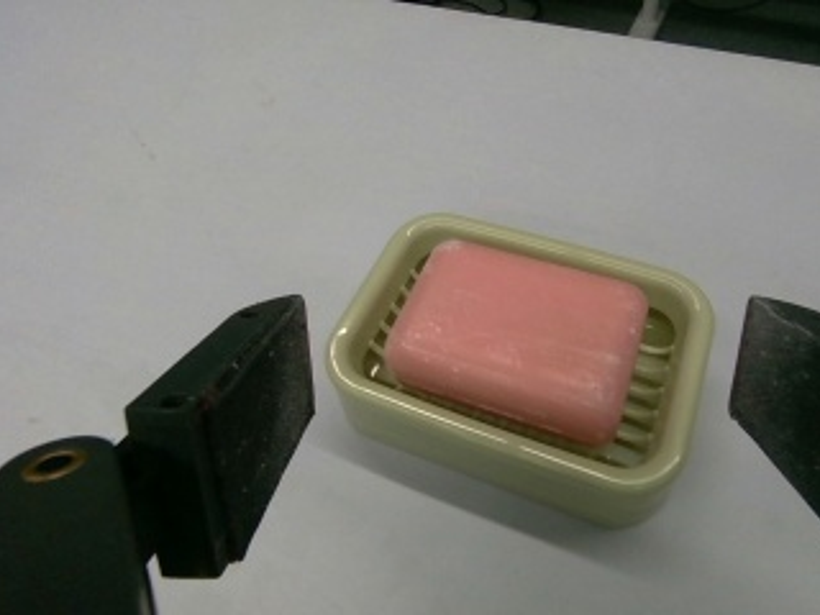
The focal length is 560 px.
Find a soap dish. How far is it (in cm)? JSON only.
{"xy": [631, 483], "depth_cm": 15.9}
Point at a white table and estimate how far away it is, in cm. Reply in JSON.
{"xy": [126, 155], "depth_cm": 30.7}
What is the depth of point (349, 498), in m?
0.19
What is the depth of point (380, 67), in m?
0.34
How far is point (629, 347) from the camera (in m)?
0.17
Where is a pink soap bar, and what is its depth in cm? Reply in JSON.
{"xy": [516, 339], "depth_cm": 17.3}
